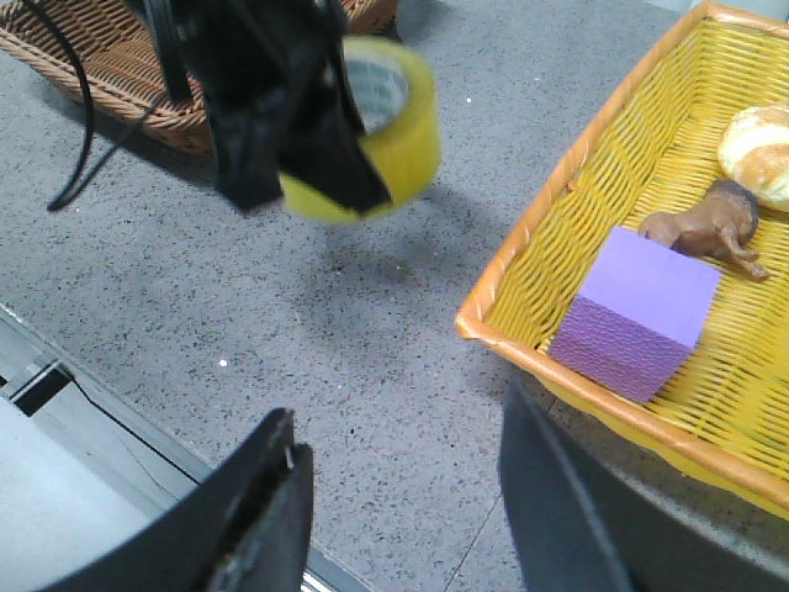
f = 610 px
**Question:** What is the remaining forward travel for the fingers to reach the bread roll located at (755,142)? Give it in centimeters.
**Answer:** 33.1 centimeters

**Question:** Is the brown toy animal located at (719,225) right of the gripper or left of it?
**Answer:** Right

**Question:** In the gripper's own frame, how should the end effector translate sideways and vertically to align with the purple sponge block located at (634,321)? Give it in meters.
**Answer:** 0.116 meters to the right / 0.053 meters down

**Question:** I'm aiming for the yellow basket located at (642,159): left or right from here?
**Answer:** Right

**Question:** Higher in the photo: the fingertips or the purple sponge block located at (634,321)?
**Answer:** The purple sponge block located at (634,321)

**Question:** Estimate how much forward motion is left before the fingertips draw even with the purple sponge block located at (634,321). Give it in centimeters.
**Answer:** 17.8 centimeters

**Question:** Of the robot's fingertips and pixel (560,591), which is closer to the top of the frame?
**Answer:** The robot's fingertips

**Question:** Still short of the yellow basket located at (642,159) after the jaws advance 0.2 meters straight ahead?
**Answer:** Yes

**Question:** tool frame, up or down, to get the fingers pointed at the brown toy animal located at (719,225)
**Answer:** Down

